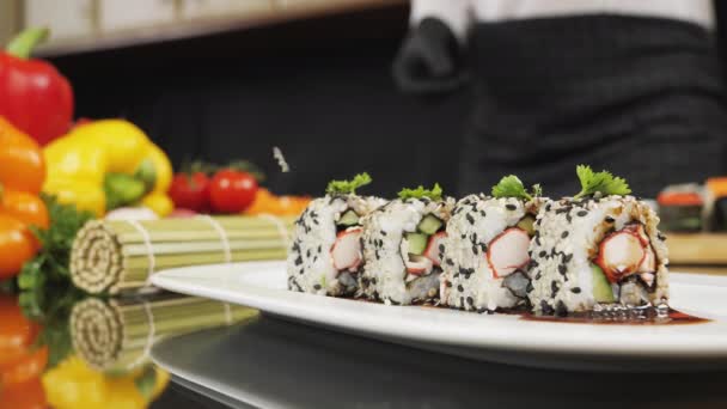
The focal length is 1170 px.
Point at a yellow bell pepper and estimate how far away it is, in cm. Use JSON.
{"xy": [108, 168], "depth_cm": 79.7}
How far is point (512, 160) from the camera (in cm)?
100.1
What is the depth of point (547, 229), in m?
0.488
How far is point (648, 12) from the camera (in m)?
0.952
